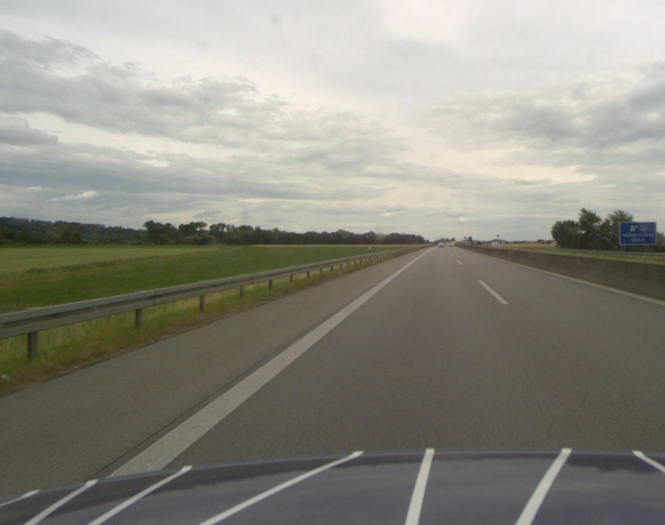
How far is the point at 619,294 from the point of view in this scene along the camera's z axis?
1014 cm

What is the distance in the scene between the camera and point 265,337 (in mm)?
7902

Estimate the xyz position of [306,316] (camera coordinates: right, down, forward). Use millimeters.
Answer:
(-466, 1235, 9892)

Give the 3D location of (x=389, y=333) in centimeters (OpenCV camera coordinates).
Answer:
(112, 131, 754)

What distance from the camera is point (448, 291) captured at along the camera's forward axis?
12.8 meters

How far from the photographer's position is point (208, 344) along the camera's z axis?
777 centimetres

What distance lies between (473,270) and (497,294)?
926cm

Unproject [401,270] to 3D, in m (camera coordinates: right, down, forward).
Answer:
(4.26, 0.45, 23.71)

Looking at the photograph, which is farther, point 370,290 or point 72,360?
point 370,290

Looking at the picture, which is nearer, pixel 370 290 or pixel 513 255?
pixel 370 290

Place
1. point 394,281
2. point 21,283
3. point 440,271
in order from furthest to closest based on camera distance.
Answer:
point 21,283 > point 440,271 > point 394,281

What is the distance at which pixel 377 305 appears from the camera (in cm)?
1087

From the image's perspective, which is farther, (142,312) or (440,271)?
(440,271)

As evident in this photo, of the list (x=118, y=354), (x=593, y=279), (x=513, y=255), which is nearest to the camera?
(x=118, y=354)

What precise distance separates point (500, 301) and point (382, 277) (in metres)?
9.03

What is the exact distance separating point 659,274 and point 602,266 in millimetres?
3601

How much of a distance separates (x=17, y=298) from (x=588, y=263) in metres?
31.2

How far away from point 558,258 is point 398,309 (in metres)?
11.6

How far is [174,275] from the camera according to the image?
46.9 metres

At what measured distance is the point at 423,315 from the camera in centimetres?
898

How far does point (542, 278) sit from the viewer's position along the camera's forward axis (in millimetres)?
15492

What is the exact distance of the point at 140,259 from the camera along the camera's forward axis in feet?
244

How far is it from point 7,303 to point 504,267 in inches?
1083
